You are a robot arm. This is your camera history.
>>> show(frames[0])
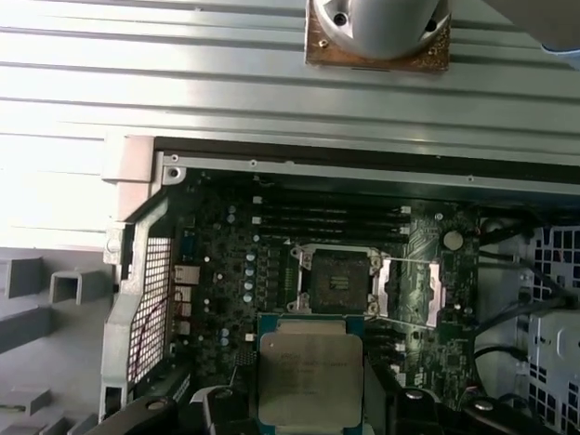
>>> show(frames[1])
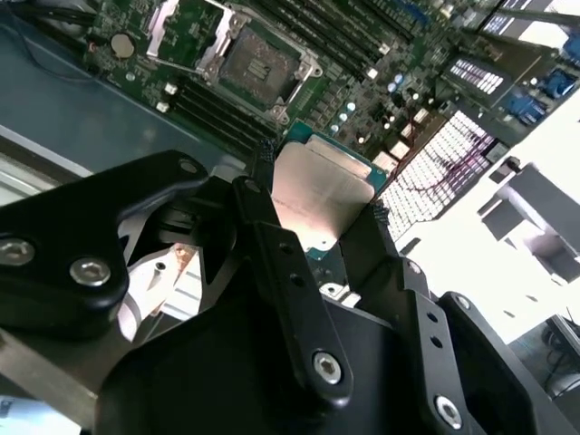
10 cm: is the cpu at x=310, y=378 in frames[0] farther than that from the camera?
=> yes
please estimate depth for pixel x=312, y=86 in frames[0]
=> 41.3 cm
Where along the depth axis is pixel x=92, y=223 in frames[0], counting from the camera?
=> 40.0 cm
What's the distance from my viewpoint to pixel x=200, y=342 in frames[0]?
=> 37.0 cm
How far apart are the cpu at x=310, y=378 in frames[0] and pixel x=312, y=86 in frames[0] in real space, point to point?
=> 33.9 cm
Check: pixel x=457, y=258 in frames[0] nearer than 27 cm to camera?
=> no
